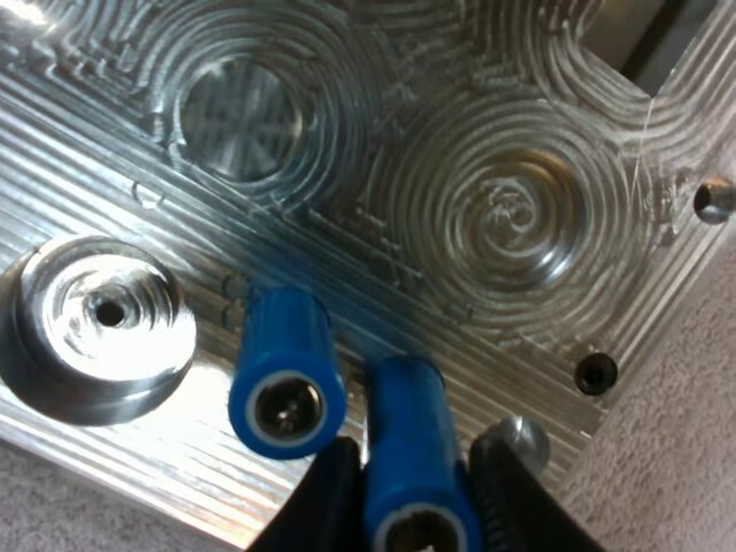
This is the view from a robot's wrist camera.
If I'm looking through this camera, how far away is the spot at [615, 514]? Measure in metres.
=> 0.238 metres
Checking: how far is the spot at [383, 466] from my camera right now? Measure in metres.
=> 0.099 metres
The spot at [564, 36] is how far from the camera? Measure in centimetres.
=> 14.5 centimetres
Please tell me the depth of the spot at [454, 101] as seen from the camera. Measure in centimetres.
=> 14.4 centimetres
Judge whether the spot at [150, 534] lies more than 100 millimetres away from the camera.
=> Yes
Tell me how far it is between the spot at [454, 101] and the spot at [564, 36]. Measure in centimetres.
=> 2.6 centimetres
